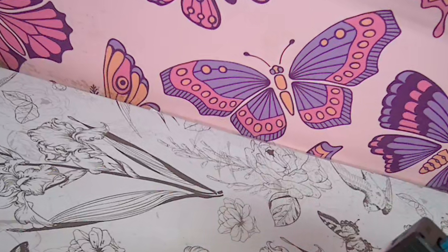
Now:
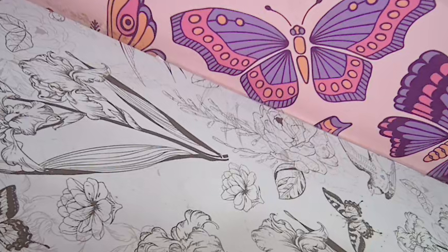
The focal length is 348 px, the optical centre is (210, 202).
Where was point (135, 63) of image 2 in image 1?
[131, 118]
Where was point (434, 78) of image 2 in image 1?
[414, 95]
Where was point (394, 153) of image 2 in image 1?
[389, 169]
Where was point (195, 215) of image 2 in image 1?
[194, 251]
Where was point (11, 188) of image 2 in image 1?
[24, 245]
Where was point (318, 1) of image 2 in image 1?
[291, 42]
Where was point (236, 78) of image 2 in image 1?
[227, 119]
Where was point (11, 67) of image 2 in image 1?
[20, 137]
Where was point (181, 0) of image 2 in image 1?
[167, 58]
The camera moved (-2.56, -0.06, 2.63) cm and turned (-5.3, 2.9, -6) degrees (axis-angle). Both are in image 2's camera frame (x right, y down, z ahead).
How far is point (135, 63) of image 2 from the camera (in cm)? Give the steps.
Match in image 1: (131, 118)
Lens distortion: small, but non-square pixels can throw off triangulation
Depth ≈ 45.9 cm
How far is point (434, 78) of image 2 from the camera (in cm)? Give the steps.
Match in image 1: (414, 95)
Lens distortion: small, but non-square pixels can throw off triangulation
Depth ≈ 51.0 cm
